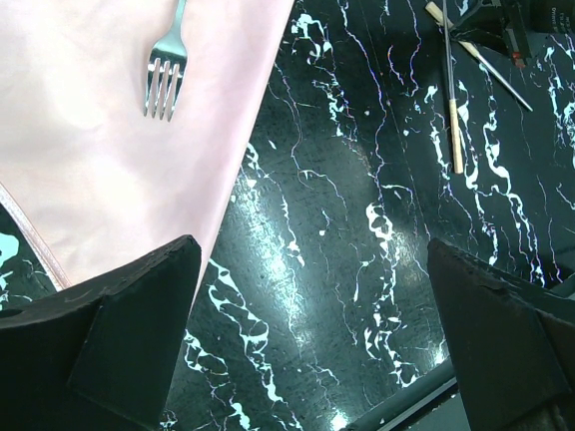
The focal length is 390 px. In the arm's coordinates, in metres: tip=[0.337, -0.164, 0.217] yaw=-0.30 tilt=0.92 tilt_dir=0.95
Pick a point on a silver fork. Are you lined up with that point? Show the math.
Silver fork: pixel (167, 61)
Going straight down, the gripper lands at: (227, 215)
Offset right in the image ~ -0.051 m
Offset up in the image ~ 0.121 m
Image right, in the arm's axes = (cos(yaw), sin(yaw)) = (cos(-0.30), sin(-0.30)) = (0.955, -0.296)
Image up, in the arm's axes = (-sin(yaw), cos(yaw)) = (0.296, 0.955)
Move = offset right * image right + offset up * image up = -0.051 * (0.955, -0.296) + 0.121 * (0.296, 0.955) = (-0.013, 0.131) m
Target = tip + move = (0.337, -0.164) + (-0.013, 0.131) = (0.324, -0.033) m
Distance to move = sqrt((-0.013)**2 + 0.131**2) = 0.132 m
Lined up (within 0.02 m)? 0.132 >= 0.02, so no
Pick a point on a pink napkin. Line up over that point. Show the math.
Pink napkin: pixel (105, 182)
Going straight down, the gripper lands at: (227, 215)
Offset right in the image ~ -0.095 m
Offset up in the image ~ 0.026 m
Image right, in the arm's axes = (cos(yaw), sin(yaw)) = (cos(-0.30), sin(-0.30)) = (0.955, -0.296)
Image up, in the arm's axes = (-sin(yaw), cos(yaw)) = (0.296, 0.955)
Move = offset right * image right + offset up * image up = -0.095 * (0.955, -0.296) + 0.026 * (0.296, 0.955) = (-0.083, 0.053) m
Target = tip + move = (0.337, -0.164) + (-0.083, 0.053) = (0.254, -0.111) m
Distance to move = sqrt((-0.083)**2 + 0.053**2) = 0.098 m
Lined up before the move (within 0.02 m)? 0.098 >= 0.02, so no
